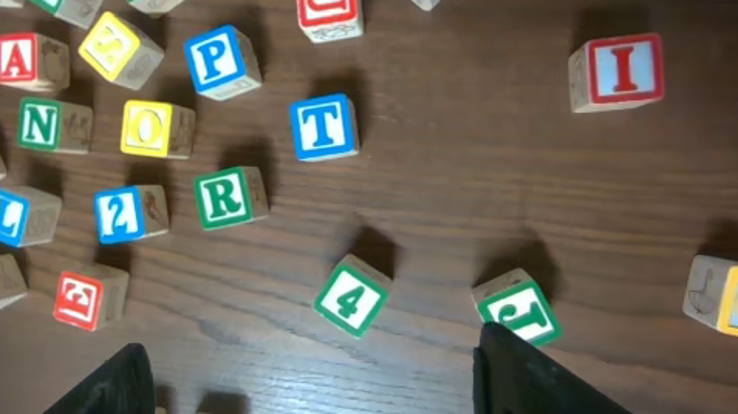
Would the yellow cube @ (158, 124) be on the right or left hand side of a person looking over the camera's shoulder?
(a) right (b) left
b
To move the yellow cube @ (158, 124) farther from the frame's centre, would a right or left pan of the camera help?
(a) right (b) left
a
